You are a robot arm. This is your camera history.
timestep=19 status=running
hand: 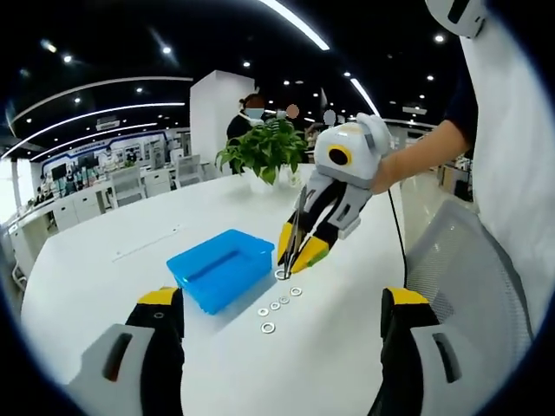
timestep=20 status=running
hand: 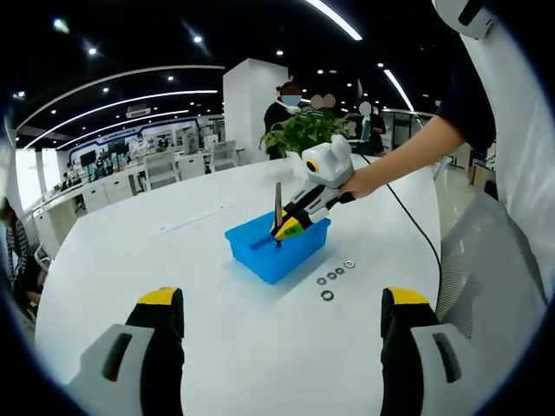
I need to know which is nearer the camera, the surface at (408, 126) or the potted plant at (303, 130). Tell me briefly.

Pretty sure it's the potted plant at (303, 130).

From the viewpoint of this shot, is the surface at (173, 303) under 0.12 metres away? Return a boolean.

true

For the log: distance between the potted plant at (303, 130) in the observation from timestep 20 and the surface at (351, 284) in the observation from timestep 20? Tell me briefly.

About 0.621 metres.

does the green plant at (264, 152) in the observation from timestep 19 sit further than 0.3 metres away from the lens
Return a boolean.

true

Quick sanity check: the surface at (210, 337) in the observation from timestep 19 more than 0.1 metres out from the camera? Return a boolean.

true

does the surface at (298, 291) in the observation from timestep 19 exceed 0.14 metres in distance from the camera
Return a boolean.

true

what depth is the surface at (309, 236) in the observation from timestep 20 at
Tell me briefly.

Estimated at 0.303 metres.

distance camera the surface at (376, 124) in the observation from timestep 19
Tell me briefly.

I'd say 0.167 metres.

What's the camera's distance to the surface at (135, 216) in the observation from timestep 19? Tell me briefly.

The depth is 0.605 metres.

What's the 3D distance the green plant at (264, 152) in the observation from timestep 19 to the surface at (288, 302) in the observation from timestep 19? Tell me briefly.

roughly 0.544 metres

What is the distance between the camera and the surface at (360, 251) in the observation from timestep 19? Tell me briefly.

I'd say 0.379 metres.

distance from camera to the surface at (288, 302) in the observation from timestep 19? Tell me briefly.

Roughly 0.255 metres.

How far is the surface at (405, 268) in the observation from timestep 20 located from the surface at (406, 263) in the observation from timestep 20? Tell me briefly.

roughly 0.018 metres

